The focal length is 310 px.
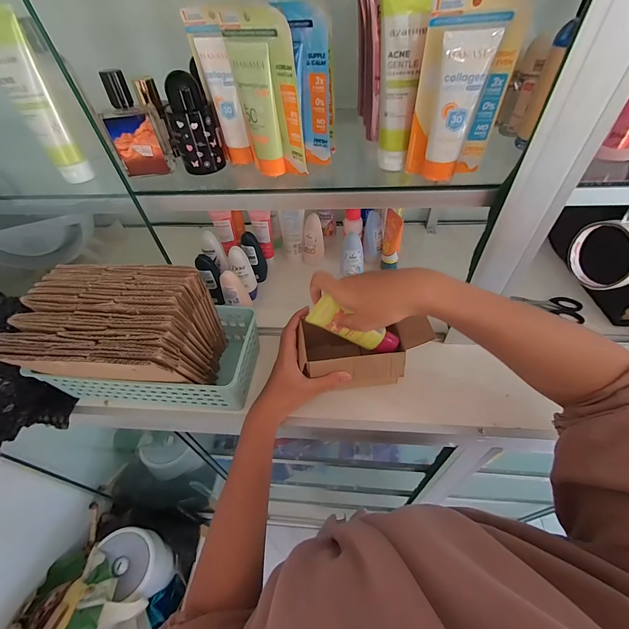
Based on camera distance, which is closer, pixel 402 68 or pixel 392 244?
pixel 402 68

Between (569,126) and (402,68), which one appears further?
(402,68)

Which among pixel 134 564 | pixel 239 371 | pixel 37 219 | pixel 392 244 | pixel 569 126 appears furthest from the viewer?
pixel 134 564

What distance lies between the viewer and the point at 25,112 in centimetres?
34.2

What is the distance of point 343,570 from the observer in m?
0.268

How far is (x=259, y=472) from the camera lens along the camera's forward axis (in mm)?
389

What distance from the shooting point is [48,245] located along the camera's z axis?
655 millimetres

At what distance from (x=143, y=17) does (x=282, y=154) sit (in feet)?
1.242

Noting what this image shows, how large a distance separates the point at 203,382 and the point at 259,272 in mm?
247

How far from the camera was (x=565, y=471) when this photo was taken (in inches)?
11.37

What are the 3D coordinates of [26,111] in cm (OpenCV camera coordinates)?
(-31.7, -22.3, 34.3)

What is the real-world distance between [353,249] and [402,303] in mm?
258

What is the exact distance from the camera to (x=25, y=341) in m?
0.352

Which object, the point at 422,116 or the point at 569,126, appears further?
the point at 422,116

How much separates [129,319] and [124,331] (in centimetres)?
1.5

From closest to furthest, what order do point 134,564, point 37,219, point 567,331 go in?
point 567,331 → point 37,219 → point 134,564

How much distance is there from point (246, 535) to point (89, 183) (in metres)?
0.483

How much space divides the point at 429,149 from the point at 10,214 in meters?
0.766

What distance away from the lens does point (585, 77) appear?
0.239 metres

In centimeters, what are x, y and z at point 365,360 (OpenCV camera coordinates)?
(6.9, 6.1, 41.5)

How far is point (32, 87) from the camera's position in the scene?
0.333 meters

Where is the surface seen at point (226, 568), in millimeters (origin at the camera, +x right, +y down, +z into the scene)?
(-95, 275, 337)

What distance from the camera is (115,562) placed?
850 millimetres
